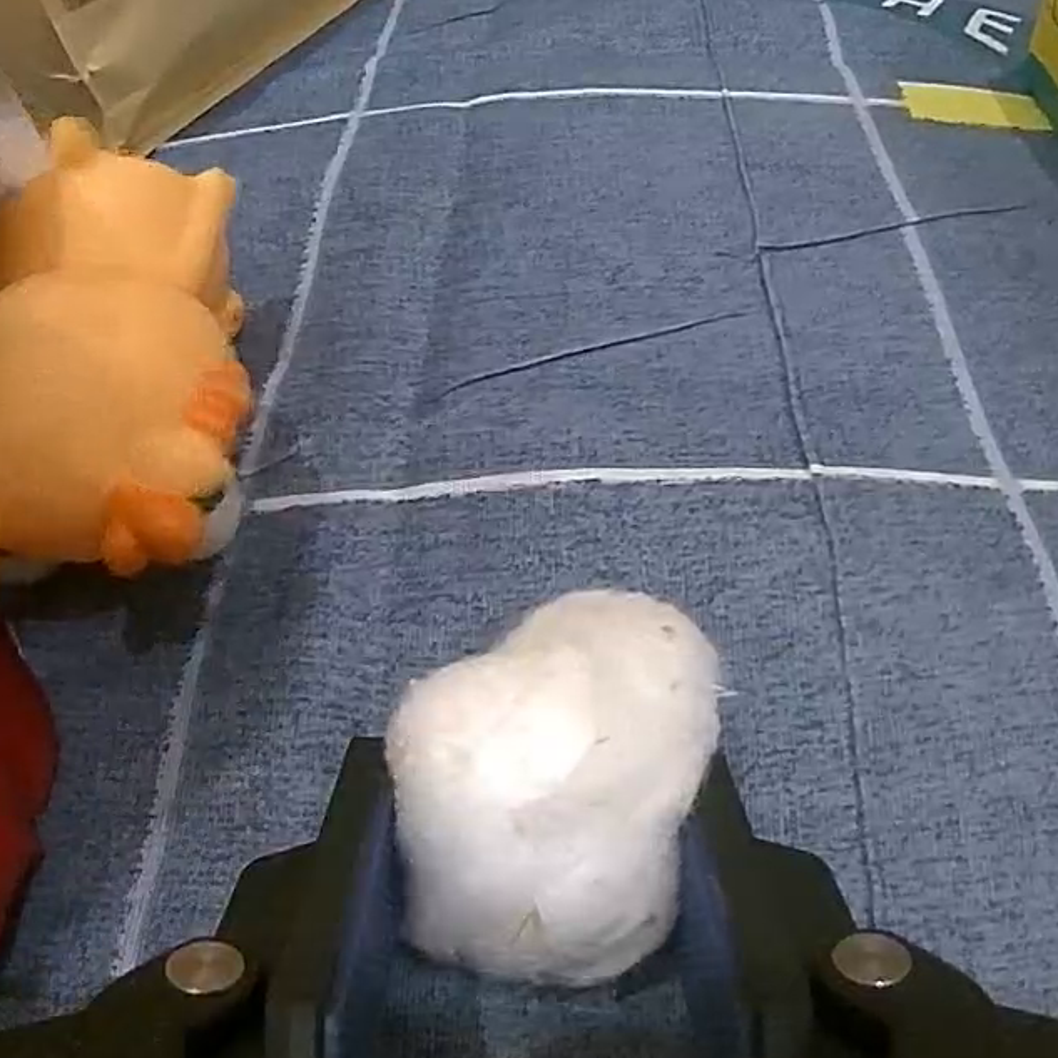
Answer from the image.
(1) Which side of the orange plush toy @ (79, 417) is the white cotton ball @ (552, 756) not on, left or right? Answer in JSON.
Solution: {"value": "left"}
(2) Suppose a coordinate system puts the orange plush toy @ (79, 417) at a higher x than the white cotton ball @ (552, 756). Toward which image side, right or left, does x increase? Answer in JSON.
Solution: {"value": "left"}
